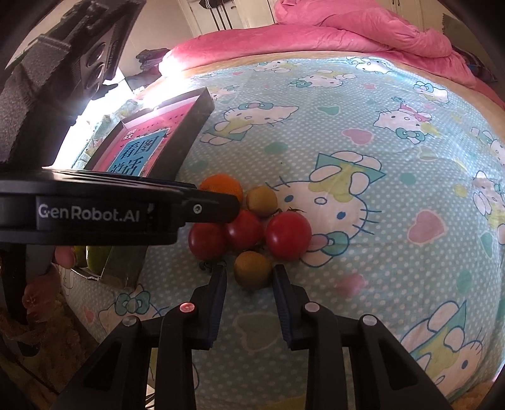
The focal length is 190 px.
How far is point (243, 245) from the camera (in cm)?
12.7
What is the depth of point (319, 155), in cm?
16.2
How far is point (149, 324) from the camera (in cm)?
6.7
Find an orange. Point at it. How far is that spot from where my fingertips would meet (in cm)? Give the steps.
Where the fingertips would meet: at (252, 274), depth ~ 12.9 cm
Orange: at (222, 186), depth ~ 14.0 cm
Forward = object depth - fingertip depth = 14.0 - 12.9 = 1.1 cm
Right of the fingertips ~ -2.1 cm
Down from the fingertips ~ -6.2 cm
Distance = sqrt(forward**2 + right**2 + down**2) = sqrt(1.1**2 + (-2.1)**2 + (-6.2)**2) = 6.6 cm
